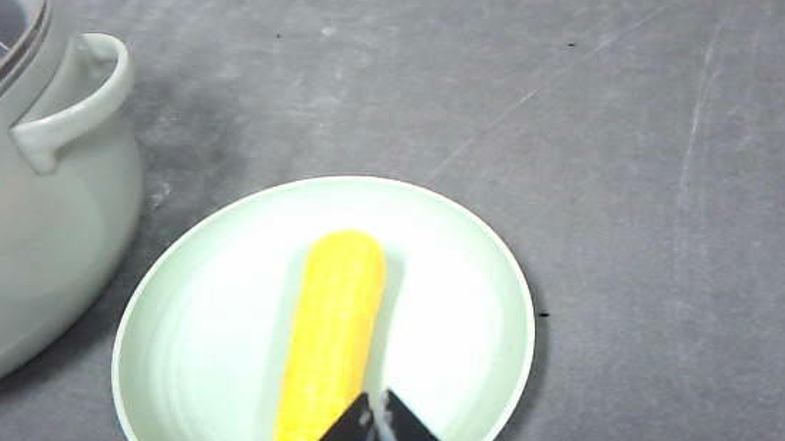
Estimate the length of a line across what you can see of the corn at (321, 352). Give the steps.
True span ≈ 3.7 cm
Endpoints: (289, 346), (366, 362)
Span in the image = sqrt((366 - 289)^2 + (362 - 346)^2) = 79 px
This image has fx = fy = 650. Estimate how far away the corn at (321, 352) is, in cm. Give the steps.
Depth = focal length * true span / span in the image = 650 * 3.7 / 79 = 30.4 cm
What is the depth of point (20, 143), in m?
0.271
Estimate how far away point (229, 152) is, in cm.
44.0
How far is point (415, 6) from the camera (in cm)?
53.3
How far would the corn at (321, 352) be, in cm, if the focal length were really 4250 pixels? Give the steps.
Depth = focal length * true span / span in the image = 4250 * 3.7 / 79 = 199.1 cm
